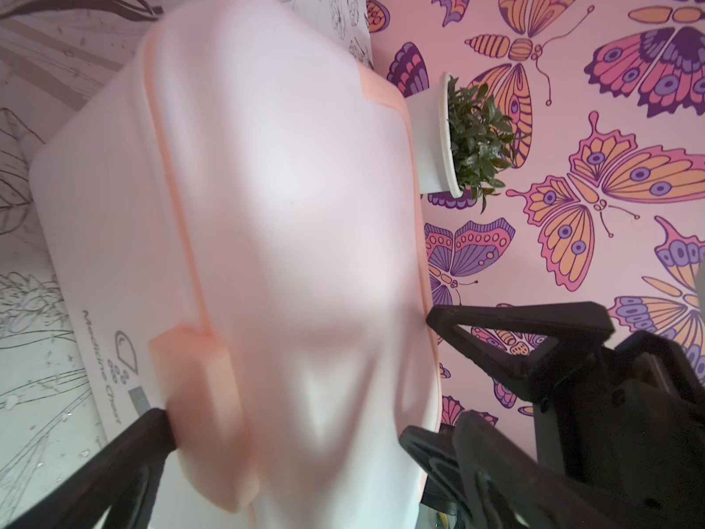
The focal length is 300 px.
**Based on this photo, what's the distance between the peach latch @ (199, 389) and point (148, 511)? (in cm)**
around 3.6 cm

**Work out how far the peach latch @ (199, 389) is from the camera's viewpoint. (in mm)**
around 78 mm

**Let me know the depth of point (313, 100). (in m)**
around 0.089 m

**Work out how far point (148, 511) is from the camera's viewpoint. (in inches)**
around 3.0 in

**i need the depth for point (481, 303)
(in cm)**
around 65.4 cm

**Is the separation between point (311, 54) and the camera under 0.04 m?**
no

